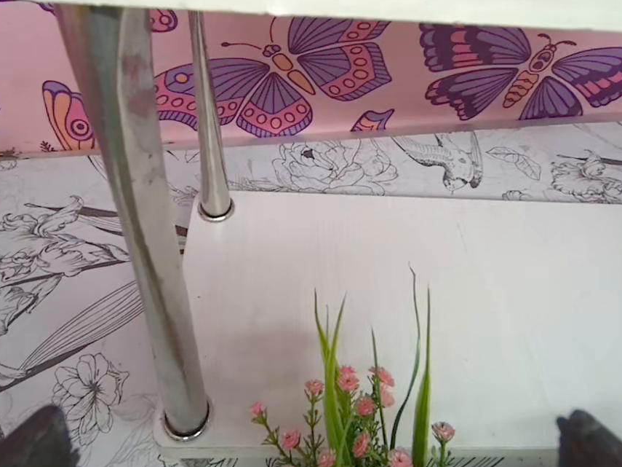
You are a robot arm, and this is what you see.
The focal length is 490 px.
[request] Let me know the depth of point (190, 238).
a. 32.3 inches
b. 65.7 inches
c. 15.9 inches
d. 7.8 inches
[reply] c
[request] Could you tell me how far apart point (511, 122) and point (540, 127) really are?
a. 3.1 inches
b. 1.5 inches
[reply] b
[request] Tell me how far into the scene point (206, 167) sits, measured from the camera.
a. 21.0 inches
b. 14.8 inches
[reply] b
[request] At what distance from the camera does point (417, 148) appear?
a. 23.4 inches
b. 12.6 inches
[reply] a
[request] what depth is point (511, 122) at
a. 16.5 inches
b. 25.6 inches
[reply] b
